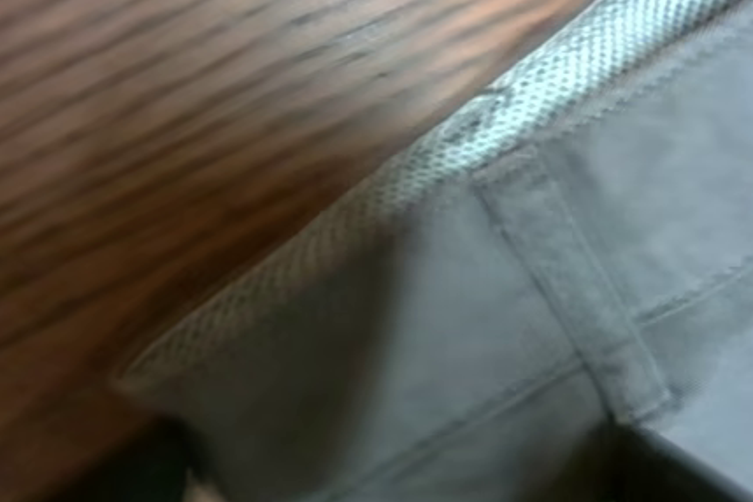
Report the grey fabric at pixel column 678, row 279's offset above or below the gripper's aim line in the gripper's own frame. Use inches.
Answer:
Up: 1.1 inches
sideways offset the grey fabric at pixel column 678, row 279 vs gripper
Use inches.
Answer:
Right: 1.8 inches
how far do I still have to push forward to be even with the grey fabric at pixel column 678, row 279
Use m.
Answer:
0.010 meters
